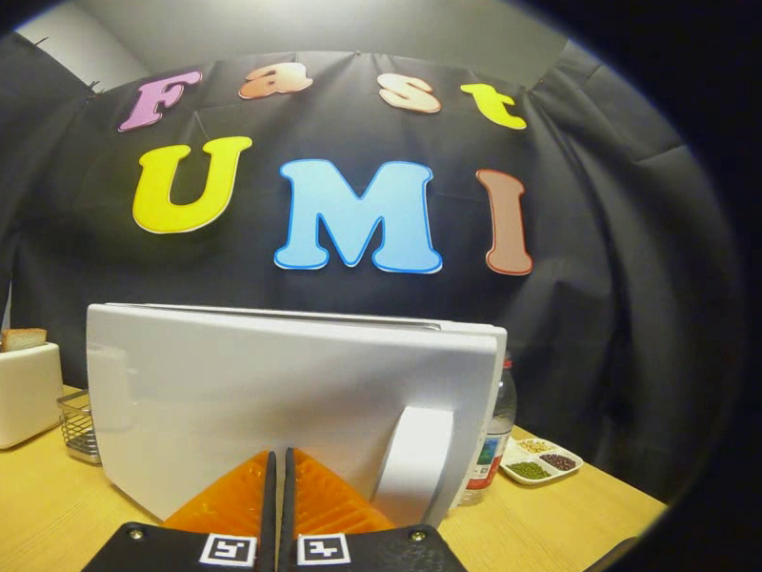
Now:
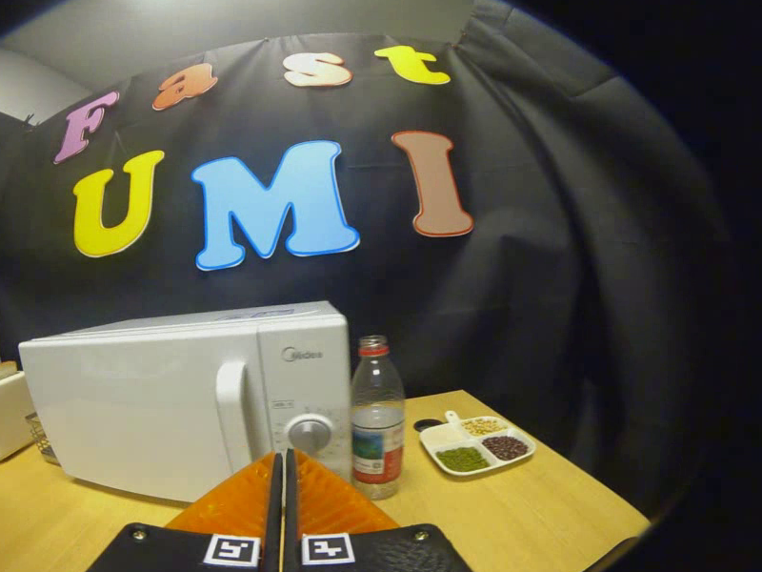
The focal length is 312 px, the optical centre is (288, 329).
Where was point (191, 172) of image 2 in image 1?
[280, 166]
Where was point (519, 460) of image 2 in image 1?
[572, 472]
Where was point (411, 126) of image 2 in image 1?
[491, 165]
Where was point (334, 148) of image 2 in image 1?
[427, 173]
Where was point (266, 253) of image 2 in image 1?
[351, 261]
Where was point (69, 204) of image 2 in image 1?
[132, 173]
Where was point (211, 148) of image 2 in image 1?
[301, 147]
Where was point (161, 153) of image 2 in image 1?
[249, 141]
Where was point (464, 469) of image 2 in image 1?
[532, 477]
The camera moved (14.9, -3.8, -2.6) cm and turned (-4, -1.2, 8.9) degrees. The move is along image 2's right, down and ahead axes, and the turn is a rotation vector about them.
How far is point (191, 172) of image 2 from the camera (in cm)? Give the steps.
Same point in image 1: (280, 166)
Lens distortion: too large to triangulate
Estimated depth: about 60.4 cm
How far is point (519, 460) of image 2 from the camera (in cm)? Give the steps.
Same point in image 1: (572, 472)
Lens distortion: too large to triangulate
Estimated depth: about 29.9 cm
